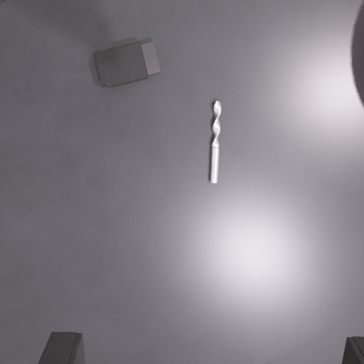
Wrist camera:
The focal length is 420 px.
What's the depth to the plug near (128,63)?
~30.7 cm
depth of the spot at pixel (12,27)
~30.6 cm
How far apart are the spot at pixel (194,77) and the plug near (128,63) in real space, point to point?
~5.2 cm
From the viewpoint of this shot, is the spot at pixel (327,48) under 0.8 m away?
yep
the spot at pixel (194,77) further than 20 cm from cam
yep
